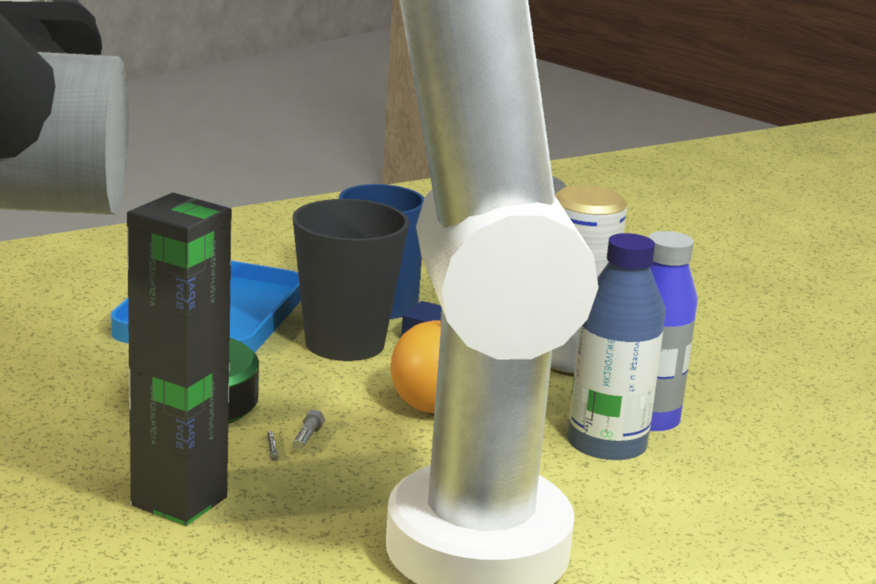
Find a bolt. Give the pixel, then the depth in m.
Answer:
(308, 428), 1.038 m

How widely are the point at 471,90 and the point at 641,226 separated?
701 millimetres

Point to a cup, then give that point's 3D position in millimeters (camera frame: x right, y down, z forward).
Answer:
(348, 275), at (-64, -12, 1119)

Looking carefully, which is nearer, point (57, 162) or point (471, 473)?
point (57, 162)

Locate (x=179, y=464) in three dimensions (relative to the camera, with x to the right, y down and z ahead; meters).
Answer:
(-0.152, 0.102, 0.921)

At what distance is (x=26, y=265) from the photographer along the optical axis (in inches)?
50.47

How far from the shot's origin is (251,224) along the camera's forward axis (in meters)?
1.398

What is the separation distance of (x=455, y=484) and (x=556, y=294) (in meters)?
0.134

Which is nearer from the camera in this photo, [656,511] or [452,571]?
[452,571]

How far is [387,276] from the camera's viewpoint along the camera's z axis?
44.68 inches

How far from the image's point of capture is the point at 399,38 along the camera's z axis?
3254mm

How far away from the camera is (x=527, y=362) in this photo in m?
0.850

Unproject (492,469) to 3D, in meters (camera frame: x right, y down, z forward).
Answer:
(0.030, 0.099, 0.871)

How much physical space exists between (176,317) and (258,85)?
3365mm

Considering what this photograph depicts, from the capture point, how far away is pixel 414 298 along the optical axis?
1241 mm

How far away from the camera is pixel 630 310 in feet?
3.298

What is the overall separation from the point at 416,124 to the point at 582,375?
2.257 m

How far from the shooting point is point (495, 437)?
0.863 metres

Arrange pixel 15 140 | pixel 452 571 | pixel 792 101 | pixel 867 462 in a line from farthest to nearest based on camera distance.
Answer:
pixel 792 101 > pixel 867 462 > pixel 452 571 > pixel 15 140
